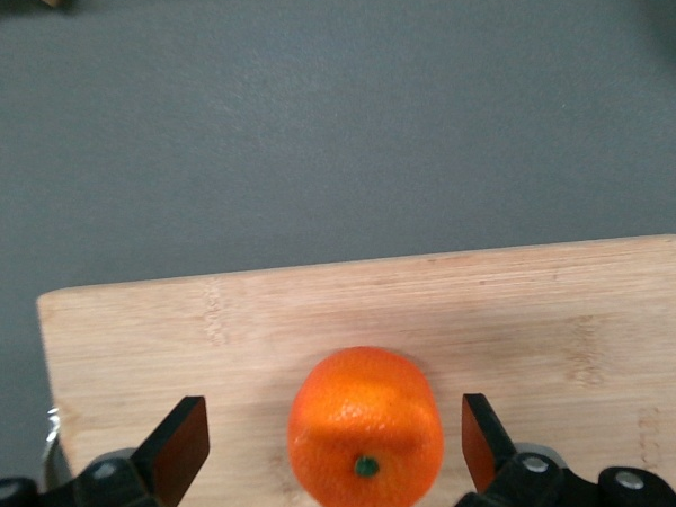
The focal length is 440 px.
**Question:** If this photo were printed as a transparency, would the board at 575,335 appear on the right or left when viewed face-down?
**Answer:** left

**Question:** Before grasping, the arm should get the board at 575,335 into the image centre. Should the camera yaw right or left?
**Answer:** right

